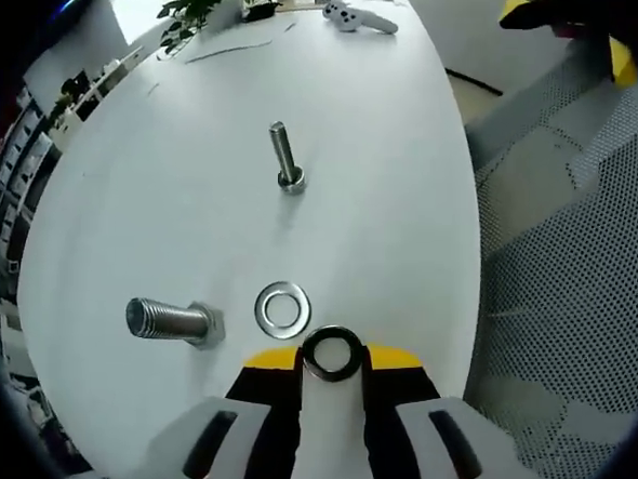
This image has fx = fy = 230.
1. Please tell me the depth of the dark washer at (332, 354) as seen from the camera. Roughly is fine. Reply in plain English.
The estimated depth of the dark washer at (332, 354) from the camera is 13 cm.
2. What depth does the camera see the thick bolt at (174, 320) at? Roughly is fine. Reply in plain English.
The depth of the thick bolt at (174, 320) is 10 cm.
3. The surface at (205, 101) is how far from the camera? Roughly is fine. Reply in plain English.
The range from the camera to the surface at (205, 101) is 25 cm.
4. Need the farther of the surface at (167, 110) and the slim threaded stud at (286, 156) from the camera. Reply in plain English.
Between the slim threaded stud at (286, 156) and the surface at (167, 110), the one that lies farther from the camera is the surface at (167, 110).
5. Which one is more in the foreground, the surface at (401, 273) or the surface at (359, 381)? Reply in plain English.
Of the surface at (401, 273) and the surface at (359, 381), the one in front from the camera's view is the surface at (359, 381).
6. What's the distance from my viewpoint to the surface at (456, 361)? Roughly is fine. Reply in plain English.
From where the picture was taken, the surface at (456, 361) is about 12 cm away.
